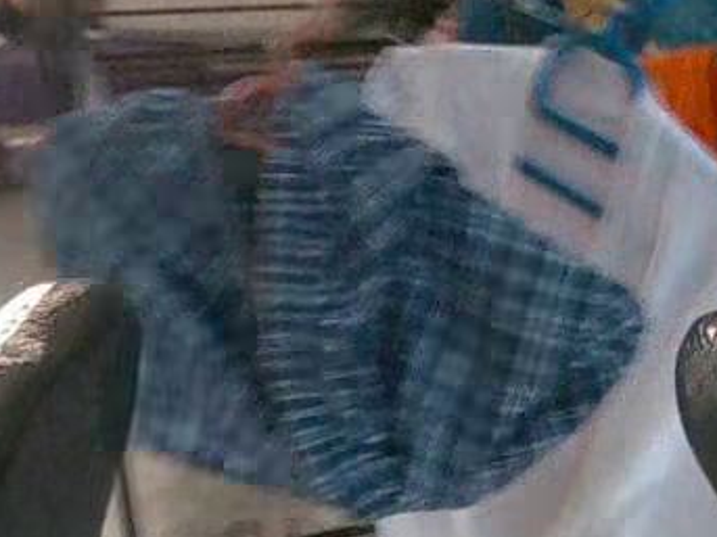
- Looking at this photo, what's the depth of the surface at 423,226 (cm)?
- 39.1 cm
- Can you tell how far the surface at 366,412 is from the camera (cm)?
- 41.9 cm
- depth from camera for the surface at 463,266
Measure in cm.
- 39.3 cm
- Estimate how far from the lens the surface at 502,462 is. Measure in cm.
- 40.9 cm
